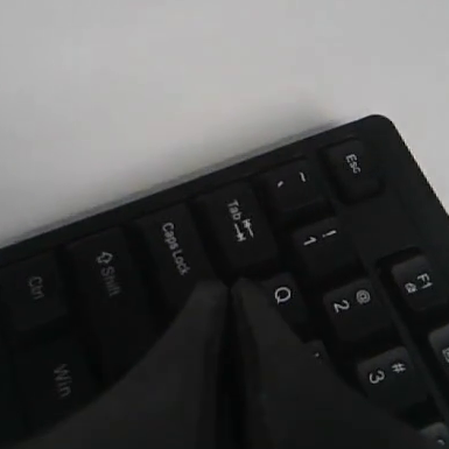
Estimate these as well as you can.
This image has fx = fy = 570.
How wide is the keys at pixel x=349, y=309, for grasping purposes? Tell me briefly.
The keys at pixel x=349, y=309: about 1.4 centimeters.
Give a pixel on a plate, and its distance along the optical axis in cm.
I don't see a plate.
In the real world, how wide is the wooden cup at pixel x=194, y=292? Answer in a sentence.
The camera can't see the wooden cup from here.
